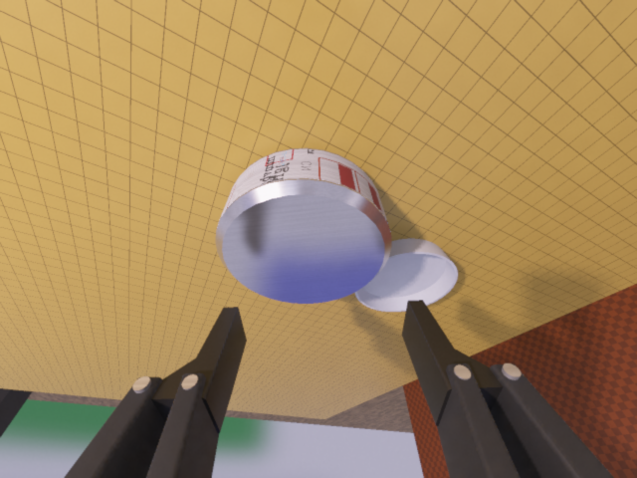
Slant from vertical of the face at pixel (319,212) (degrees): 90
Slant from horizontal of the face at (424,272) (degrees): 0
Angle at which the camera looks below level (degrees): 46
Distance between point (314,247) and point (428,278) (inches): 4.4
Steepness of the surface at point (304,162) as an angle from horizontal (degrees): 90
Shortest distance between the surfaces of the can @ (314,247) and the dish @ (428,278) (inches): 0.3
